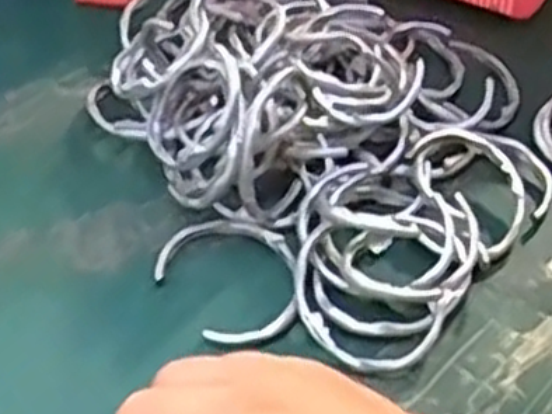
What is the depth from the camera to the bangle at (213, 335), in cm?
40.6
